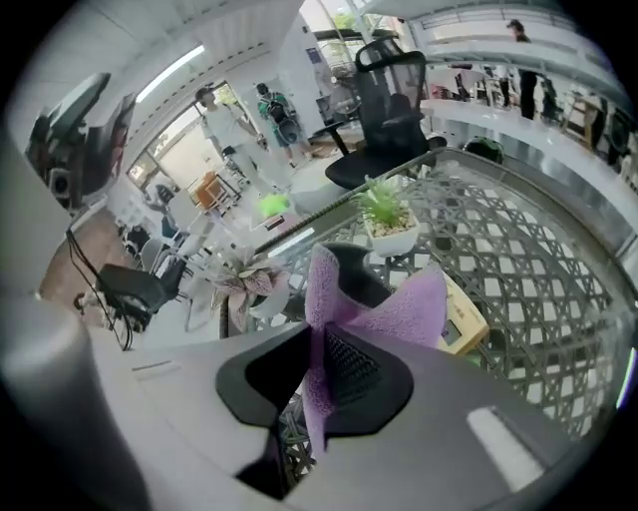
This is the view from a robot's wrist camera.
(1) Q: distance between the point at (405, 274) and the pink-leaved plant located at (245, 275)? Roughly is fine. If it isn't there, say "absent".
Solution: ~0.18 meters
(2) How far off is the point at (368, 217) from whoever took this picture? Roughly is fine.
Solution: ~0.16 meters
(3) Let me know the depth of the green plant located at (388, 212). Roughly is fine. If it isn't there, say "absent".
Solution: ~0.14 meters
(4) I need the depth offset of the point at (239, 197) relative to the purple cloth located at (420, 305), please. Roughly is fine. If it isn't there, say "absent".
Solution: ~2.95 meters
